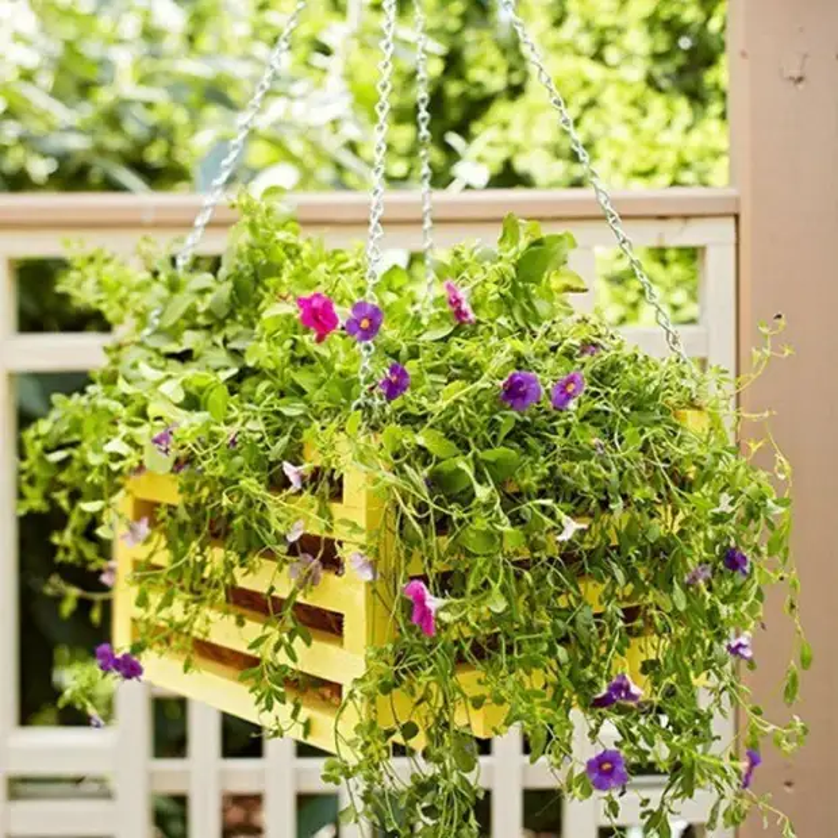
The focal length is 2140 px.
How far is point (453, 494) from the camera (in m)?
1.594
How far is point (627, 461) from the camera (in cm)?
164.0
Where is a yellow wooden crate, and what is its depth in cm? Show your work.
Position in the image: (329, 598)
Edge pixels: (118, 602), (649, 646)
Span in the image = sqrt((649 - 118)^2 + (646 - 602)^2) = 533 px
Actual span: about 42.6 cm
Distance = focal length * actual span / span in the image = 2140 * 42.6 / 533 = 171.0 cm
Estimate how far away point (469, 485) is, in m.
1.591
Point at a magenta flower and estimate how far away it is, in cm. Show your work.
Position in the image: (422, 607)
Edge pixels: (414, 579), (433, 635)
Span in the image = sqrt((433 - 414)^2 + (635 - 579)^2) = 59 px
Actual span: about 4.3 cm
Distance = focal length * actual span / span in the image = 2140 * 4.3 / 59 = 156.0 cm
